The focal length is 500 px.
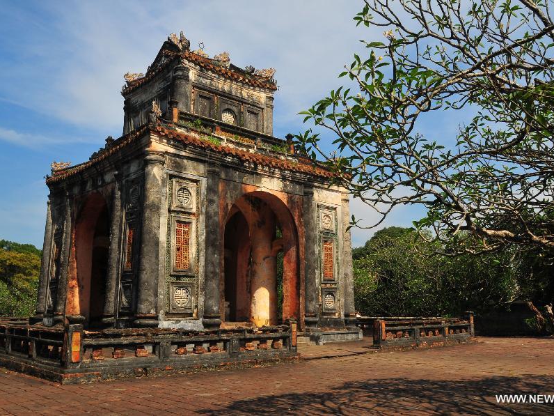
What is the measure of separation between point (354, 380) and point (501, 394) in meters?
2.77

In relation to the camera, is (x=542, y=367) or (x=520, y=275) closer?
(x=542, y=367)

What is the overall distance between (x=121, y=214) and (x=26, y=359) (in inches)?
241

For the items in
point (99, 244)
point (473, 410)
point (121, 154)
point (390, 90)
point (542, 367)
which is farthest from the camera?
point (99, 244)

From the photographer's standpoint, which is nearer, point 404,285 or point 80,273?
point 80,273

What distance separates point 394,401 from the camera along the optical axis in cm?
733

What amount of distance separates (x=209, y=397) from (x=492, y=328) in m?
21.6

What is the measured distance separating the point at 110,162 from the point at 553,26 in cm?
1537

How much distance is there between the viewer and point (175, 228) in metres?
15.7

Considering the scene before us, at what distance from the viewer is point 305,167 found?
19.7 m

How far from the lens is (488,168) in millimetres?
6460

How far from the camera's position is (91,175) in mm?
18727

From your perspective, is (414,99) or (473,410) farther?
(473,410)

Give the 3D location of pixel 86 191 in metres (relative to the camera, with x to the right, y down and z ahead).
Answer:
(-7.20, -0.61, 19.03)

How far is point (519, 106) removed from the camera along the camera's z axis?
487cm

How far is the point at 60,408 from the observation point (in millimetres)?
7162

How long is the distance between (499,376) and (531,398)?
260 cm

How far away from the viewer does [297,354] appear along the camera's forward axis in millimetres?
12975

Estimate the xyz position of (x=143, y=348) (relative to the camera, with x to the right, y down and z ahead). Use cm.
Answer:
(-286, 300, 1069)

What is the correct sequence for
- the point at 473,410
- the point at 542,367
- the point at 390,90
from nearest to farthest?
1. the point at 390,90
2. the point at 473,410
3. the point at 542,367

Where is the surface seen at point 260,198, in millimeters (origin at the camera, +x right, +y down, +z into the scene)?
(-701, -389, 21399)

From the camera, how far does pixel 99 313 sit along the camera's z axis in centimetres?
2020

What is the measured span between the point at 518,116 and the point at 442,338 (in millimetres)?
14089
